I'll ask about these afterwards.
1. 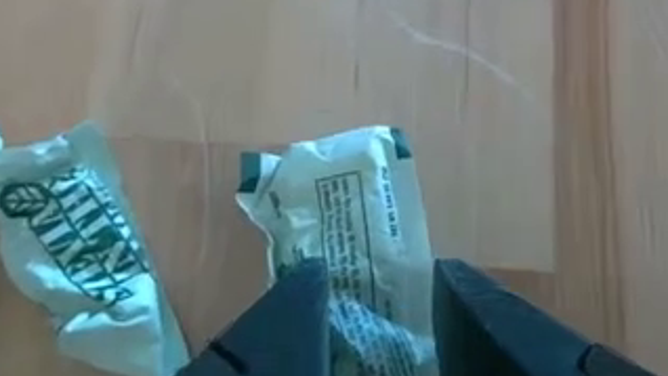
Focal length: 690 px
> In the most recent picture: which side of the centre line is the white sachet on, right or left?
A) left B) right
A) left
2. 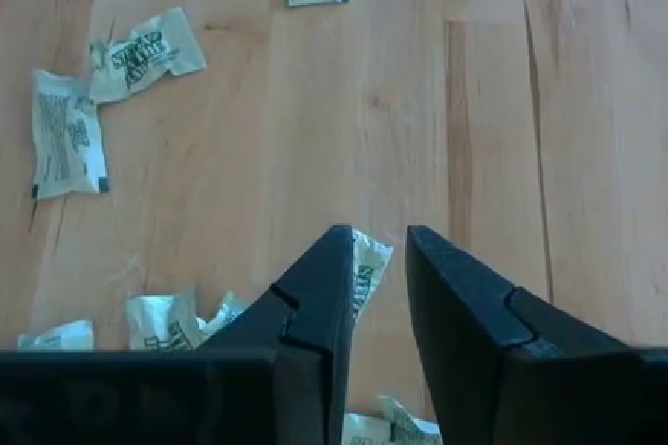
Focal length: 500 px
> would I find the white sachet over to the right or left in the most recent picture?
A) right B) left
B) left
